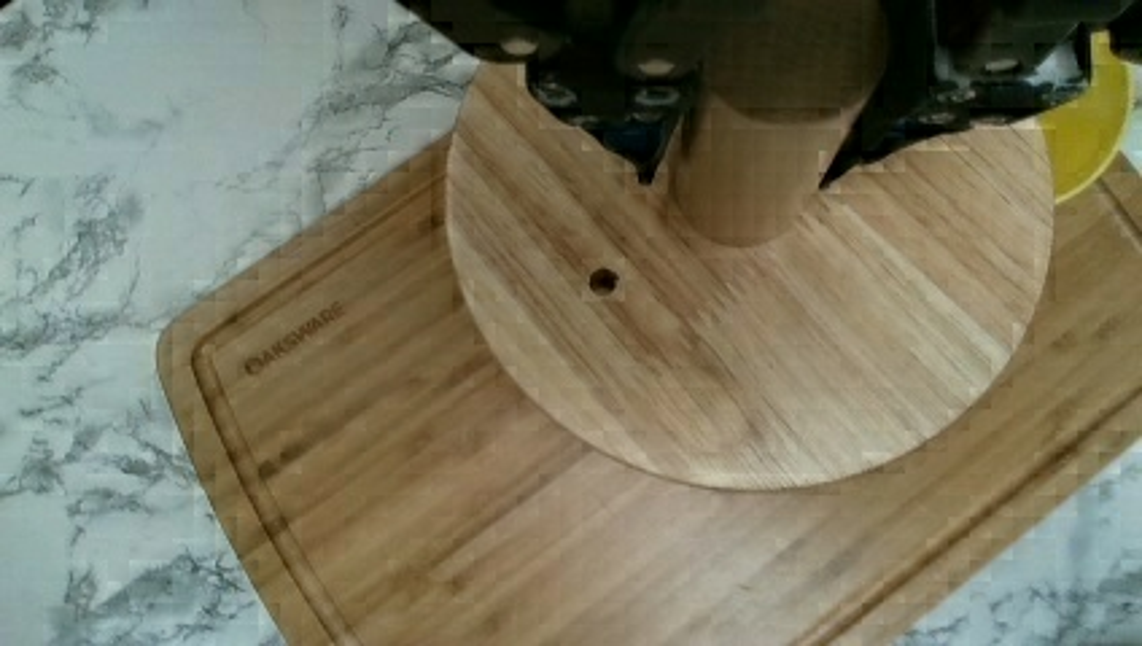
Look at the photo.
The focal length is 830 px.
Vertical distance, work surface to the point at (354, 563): 2.0 cm
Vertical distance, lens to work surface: 38.3 cm
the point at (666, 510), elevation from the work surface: 2.0 cm
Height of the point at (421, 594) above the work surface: 2.0 cm
